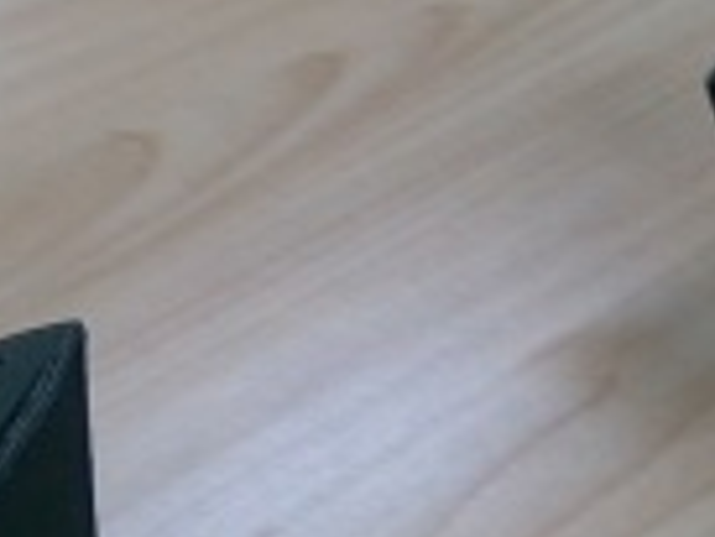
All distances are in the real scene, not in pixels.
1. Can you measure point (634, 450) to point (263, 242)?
8.2 centimeters
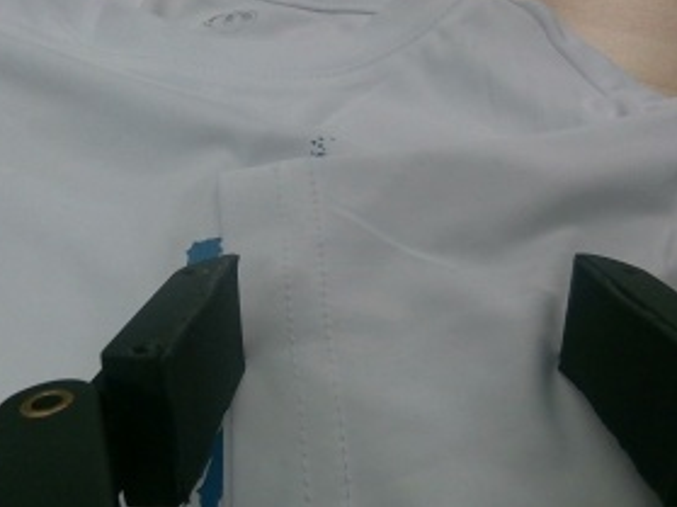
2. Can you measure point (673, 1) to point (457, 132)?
10.2 centimeters
